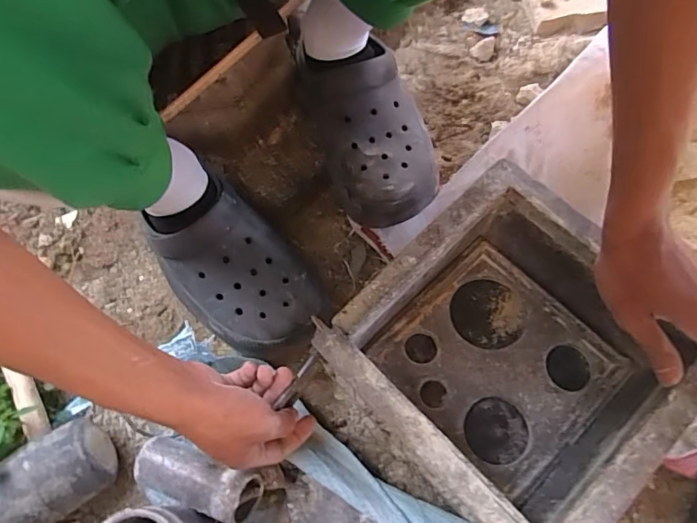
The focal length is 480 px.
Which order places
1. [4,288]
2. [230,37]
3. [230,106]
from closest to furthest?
[4,288]
[230,37]
[230,106]

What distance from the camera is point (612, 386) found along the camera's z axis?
0.455m

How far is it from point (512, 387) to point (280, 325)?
229 millimetres

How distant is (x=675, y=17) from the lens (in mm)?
294

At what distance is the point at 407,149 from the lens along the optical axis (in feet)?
1.654

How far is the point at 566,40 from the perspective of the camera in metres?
0.614

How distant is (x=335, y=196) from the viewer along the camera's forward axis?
22.45 inches

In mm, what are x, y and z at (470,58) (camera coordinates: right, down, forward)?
(152, -255, 621)

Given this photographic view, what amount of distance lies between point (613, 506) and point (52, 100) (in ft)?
1.347

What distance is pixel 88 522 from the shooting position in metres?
0.429

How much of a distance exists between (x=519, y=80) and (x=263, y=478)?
529 millimetres

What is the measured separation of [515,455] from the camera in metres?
0.452

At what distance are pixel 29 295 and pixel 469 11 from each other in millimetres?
606

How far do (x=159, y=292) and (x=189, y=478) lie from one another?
0.710ft

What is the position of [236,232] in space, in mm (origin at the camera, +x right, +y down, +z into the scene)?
(-108, -28, 463)

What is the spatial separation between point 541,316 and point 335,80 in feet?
1.043

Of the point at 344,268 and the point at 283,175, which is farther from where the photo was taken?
the point at 283,175

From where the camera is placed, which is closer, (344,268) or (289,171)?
(344,268)

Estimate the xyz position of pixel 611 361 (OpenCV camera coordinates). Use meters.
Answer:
(0.251, 0.096, 0.466)

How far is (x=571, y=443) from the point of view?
442 millimetres

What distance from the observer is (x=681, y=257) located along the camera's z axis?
36.8cm

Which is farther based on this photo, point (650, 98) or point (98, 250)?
point (98, 250)

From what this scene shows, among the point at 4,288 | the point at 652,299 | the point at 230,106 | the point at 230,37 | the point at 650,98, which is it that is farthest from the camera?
the point at 230,106
